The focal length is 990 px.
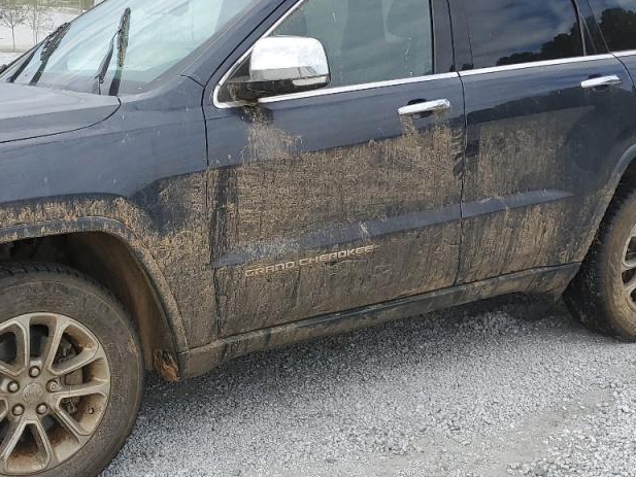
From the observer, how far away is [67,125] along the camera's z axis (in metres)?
3.30

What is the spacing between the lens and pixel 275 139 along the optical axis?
3.62 metres

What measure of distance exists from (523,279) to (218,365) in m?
1.55

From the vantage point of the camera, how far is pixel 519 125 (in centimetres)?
431

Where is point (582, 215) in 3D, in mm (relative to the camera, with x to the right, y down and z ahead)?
(1178, -99, 4620)

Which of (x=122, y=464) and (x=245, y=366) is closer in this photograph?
(x=122, y=464)

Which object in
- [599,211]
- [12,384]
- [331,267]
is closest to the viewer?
[12,384]

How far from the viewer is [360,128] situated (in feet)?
12.6

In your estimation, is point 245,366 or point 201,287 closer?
point 201,287

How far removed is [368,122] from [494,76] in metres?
0.72

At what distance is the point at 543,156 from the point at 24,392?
243 cm

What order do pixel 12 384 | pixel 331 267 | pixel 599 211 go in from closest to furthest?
pixel 12 384, pixel 331 267, pixel 599 211

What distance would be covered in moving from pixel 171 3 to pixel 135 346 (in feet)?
5.04

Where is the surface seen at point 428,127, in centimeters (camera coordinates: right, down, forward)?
(43, -44, 403)

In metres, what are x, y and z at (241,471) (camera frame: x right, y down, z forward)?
(-0.29, 0.87, 3.69)

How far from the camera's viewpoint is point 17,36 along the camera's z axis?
135 ft

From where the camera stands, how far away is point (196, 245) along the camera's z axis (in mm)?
3488

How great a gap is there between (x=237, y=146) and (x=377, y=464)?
4.29 ft

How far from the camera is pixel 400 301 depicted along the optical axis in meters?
4.15

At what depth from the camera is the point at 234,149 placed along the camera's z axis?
11.6 feet

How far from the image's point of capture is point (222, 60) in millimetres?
3589

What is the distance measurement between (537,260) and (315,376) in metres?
1.12
